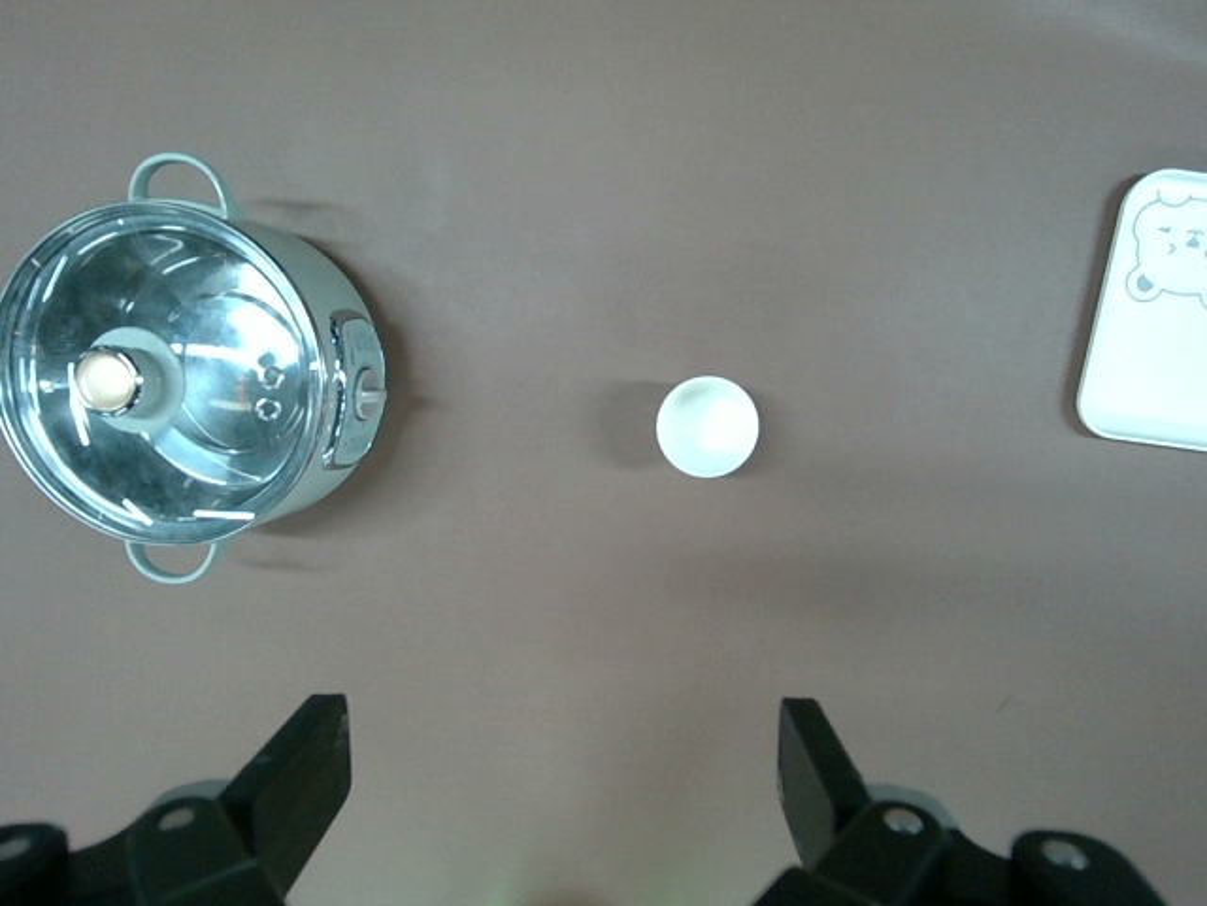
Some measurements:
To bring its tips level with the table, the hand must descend 0.486 m.
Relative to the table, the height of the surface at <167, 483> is 0.106 m.
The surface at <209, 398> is 0.077 m above the table.
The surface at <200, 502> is 0.105 m above the table.
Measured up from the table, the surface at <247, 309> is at 0.082 m.
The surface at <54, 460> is 0.135 m above the table.
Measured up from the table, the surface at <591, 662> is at 0.000 m.
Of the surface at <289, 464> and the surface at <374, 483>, the surface at <374, 483> is lower.
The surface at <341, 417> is 0.110 m above the table.
